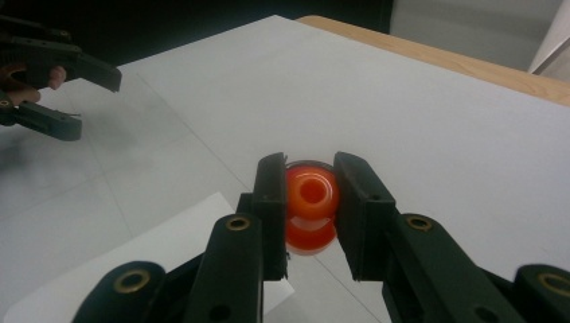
The surface at 307,143 lies at a distance from the surface at 88,203 of about 199 mm.
The surface at 472,255 has a depth from the camera of 185 mm.
The depth gap between the surface at 307,143 and the farther surface at 416,66 is 97 mm.
The camera is separated from the surface at 512,62 by 1326 mm.
